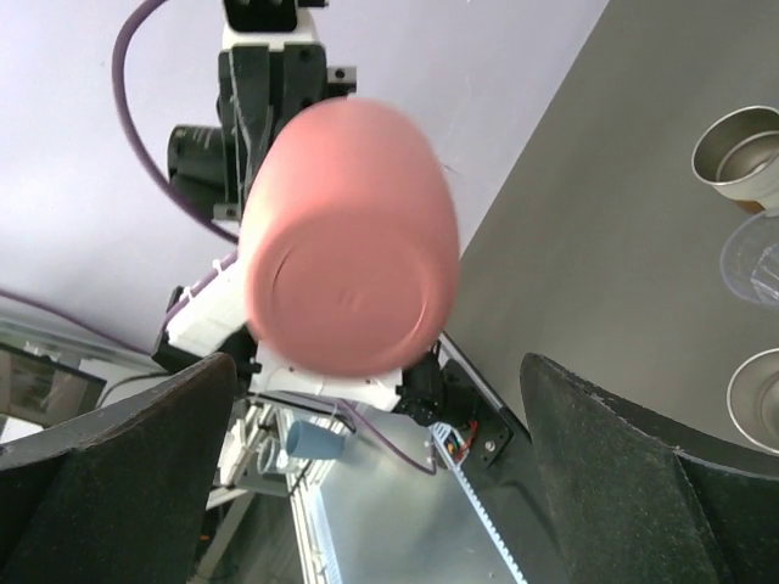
**How far would the fingers have to move in a straight line to touch the pale pink cup at (349, 246) in centimeters? No need to be exact. Say it as you would aloud.**
Five centimetres.

